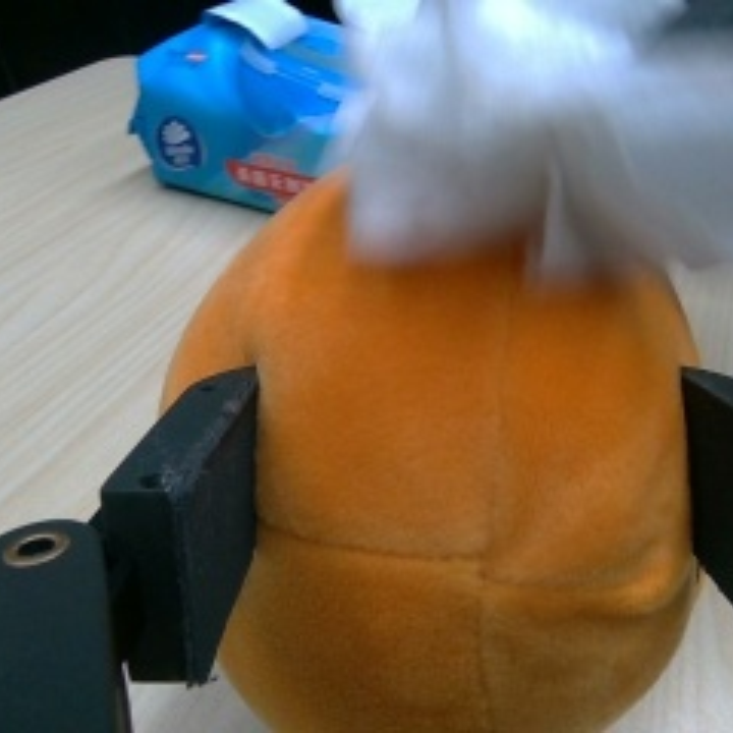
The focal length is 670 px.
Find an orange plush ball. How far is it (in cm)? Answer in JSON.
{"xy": [450, 490], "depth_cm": 8.1}
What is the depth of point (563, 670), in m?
0.084
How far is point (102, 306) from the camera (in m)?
0.293
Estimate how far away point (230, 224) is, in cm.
34.7
